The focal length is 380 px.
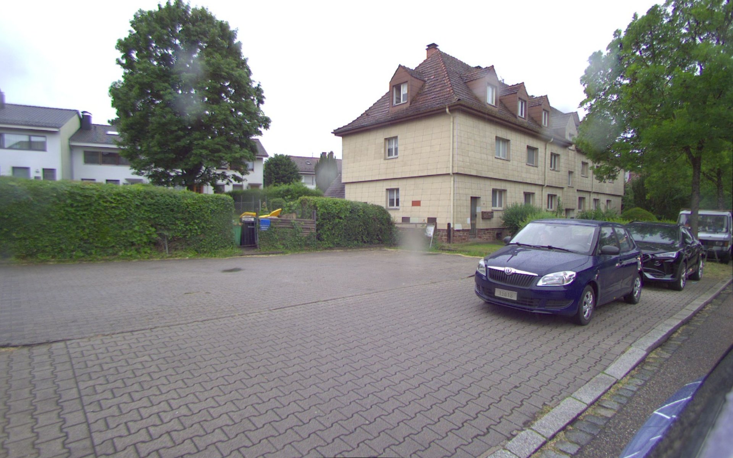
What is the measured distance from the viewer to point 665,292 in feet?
26.5

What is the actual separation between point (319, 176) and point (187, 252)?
26025 millimetres

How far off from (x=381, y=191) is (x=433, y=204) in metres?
3.61

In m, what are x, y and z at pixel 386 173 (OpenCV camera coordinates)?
(1.33, -2.65, 20.49)

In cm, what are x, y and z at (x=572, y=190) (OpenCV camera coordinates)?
(1500, -234, 2698)

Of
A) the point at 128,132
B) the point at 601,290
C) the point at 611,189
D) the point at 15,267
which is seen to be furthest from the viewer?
the point at 611,189

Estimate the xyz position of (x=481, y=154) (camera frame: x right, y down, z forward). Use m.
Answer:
(5.85, -3.30, 18.55)

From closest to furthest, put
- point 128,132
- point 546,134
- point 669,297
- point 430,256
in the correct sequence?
point 669,297 → point 430,256 → point 546,134 → point 128,132

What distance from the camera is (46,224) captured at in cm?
967

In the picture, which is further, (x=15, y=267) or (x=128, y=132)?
(x=128, y=132)

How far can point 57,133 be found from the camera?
33.1 meters

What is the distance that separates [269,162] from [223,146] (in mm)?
22319

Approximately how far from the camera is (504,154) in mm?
20694

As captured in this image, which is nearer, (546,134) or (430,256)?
(430,256)

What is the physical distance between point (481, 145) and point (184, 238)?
45.4 ft

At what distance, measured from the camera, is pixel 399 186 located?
20.1m

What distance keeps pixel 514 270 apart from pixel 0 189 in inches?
453

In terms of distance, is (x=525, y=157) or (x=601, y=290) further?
(x=525, y=157)

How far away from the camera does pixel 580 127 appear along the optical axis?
559 inches

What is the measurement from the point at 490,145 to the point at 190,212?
47.0 ft

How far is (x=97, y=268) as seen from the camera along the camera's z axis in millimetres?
9022

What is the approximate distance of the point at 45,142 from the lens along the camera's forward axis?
108ft

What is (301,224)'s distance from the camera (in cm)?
1488
